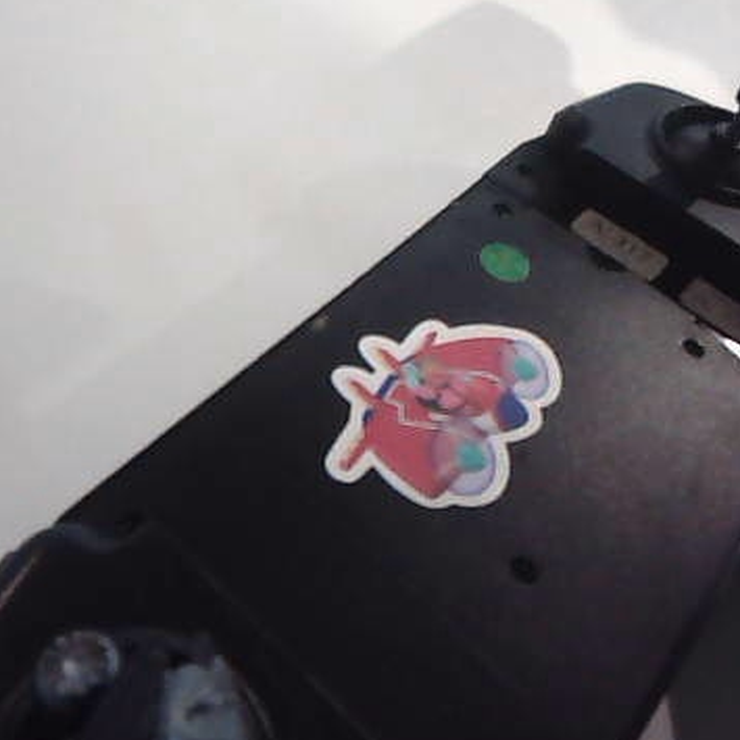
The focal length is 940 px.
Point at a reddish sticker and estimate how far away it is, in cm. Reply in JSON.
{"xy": [442, 407], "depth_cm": 16.3}
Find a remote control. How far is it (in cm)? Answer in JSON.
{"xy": [457, 497], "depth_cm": 15.3}
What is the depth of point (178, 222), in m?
0.210
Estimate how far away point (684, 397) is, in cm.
17.6
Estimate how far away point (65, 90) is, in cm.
22.5
